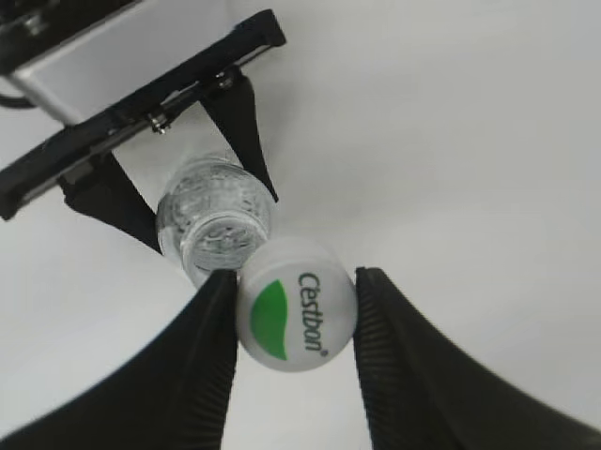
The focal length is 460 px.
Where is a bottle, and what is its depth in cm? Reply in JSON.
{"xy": [222, 220], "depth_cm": 15.8}
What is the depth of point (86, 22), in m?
0.13
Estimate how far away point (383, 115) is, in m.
0.35
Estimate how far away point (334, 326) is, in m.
0.11
